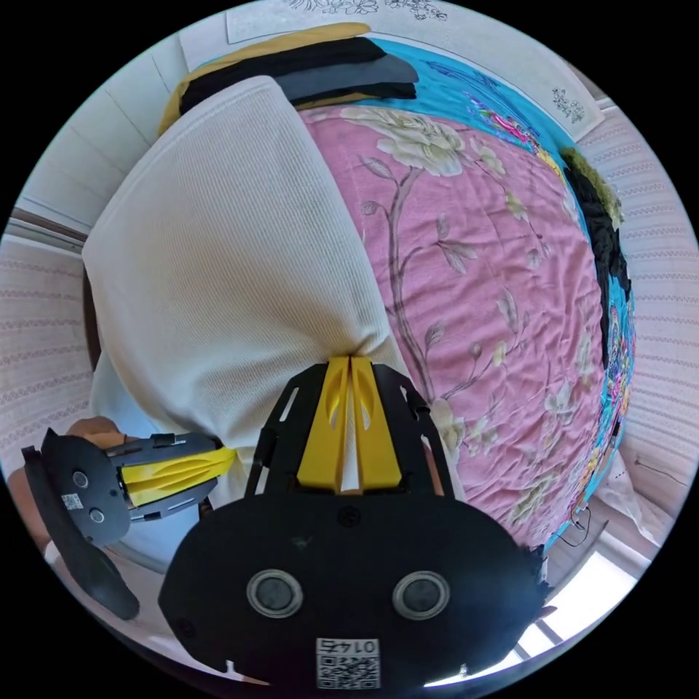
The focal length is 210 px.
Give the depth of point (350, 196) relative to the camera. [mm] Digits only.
119
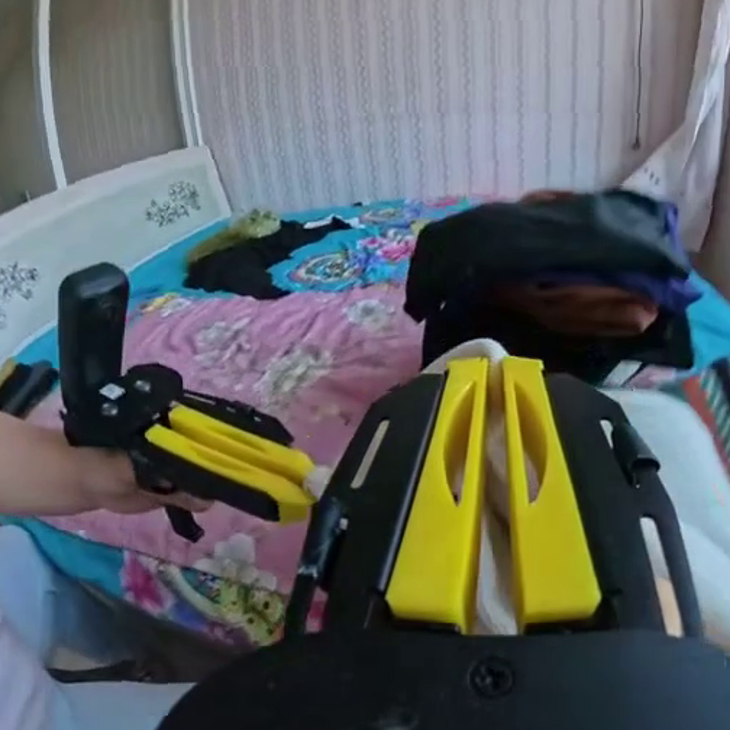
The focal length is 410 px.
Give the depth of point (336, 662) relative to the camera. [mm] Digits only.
50
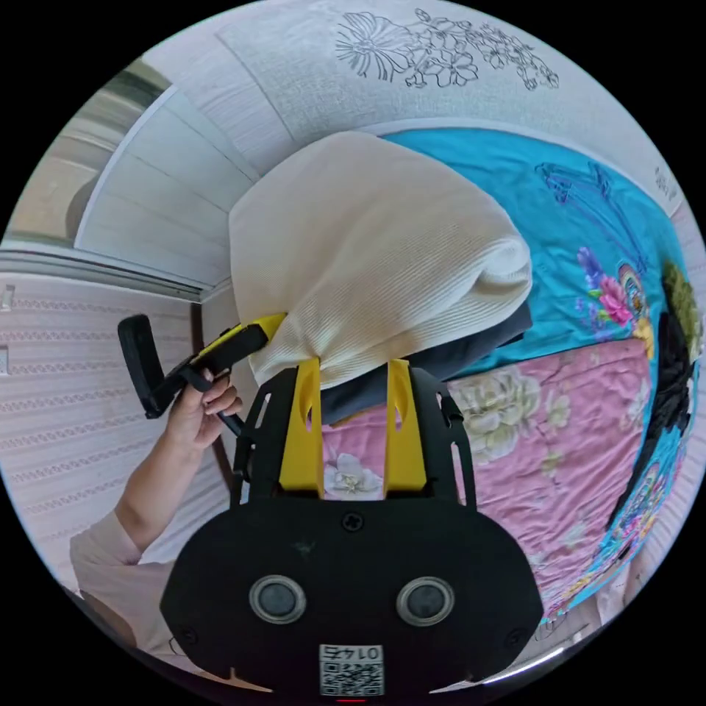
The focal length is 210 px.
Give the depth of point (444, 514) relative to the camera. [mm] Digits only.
44
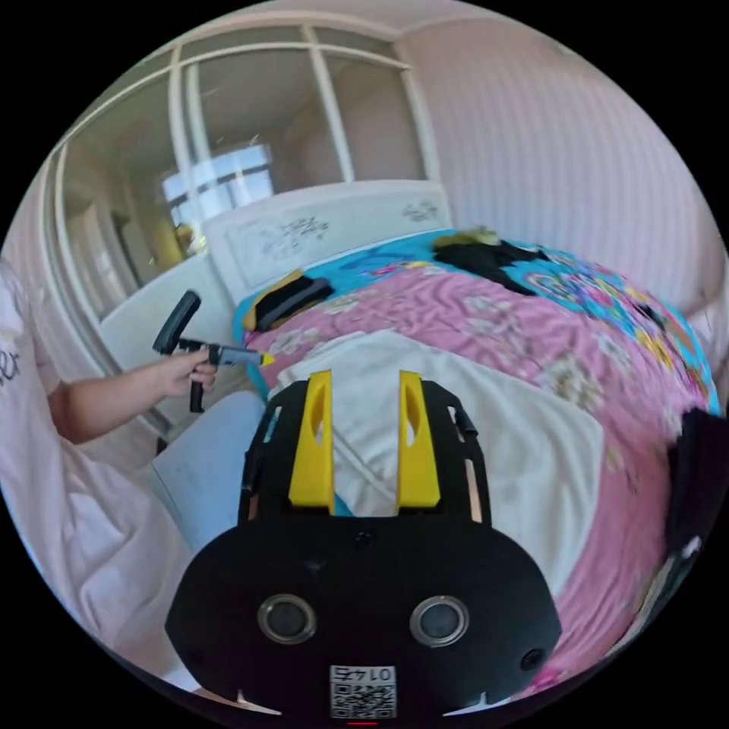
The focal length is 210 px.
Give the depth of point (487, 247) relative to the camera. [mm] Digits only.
969
